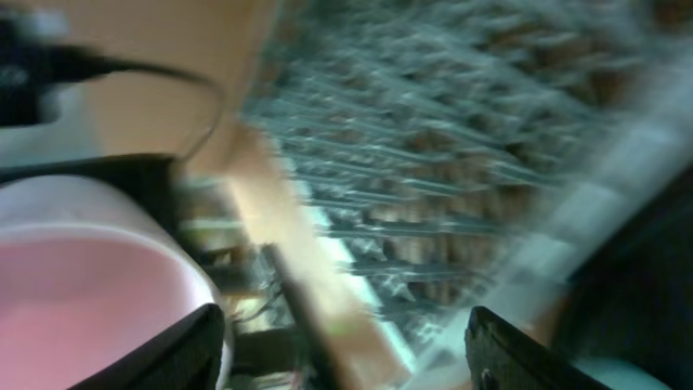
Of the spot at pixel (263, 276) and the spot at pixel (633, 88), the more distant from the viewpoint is the spot at pixel (263, 276).
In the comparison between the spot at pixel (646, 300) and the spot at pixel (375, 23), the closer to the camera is the spot at pixel (646, 300).
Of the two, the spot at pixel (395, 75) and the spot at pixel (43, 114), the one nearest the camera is the spot at pixel (43, 114).
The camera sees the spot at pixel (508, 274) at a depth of 213 millimetres.
